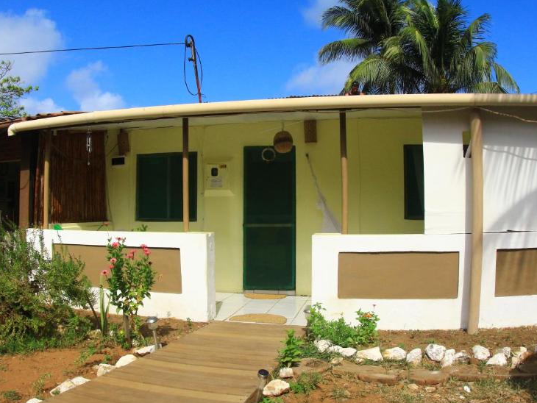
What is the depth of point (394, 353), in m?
4.691
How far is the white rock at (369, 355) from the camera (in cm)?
471.1
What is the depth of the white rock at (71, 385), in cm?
414.5
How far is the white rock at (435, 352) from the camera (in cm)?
467.6
